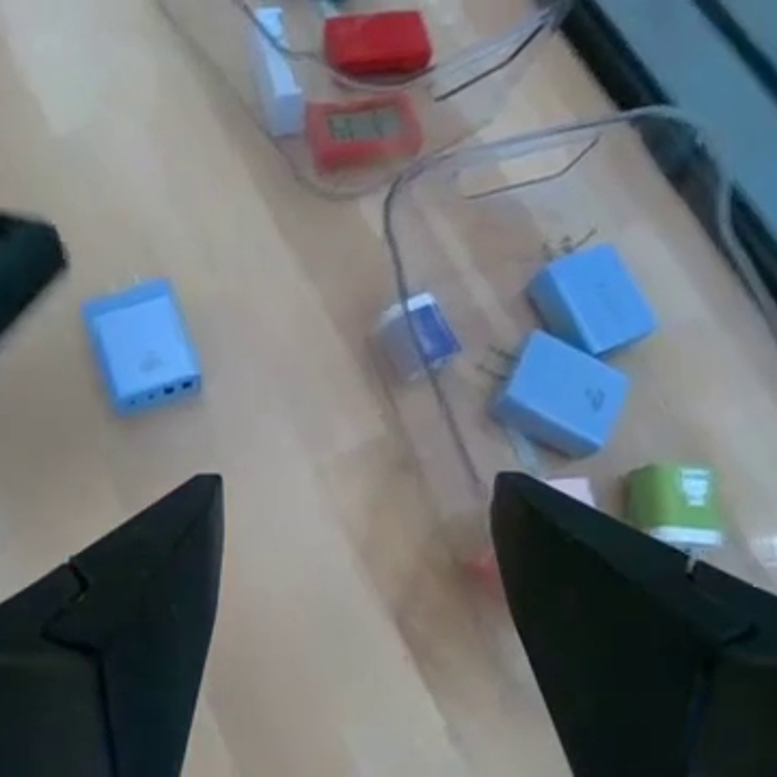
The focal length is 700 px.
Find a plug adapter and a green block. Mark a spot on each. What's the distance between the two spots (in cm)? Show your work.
Plug adapter: pixel (134, 320), depth ≈ 35.1 cm
Green block: pixel (672, 488), depth ≈ 33.9 cm
Difference across the image ≈ 27.6 cm
Depth difference = 35.1 - 33.9 = 1.2 cm
Total distance = sqrt(difference across the image^2 + depth difference^2) = sqrt(27.6^2 + 1.2^2) = 27.6 cm
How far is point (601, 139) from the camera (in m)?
0.448
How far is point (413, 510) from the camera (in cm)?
36.1
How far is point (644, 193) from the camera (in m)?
0.438
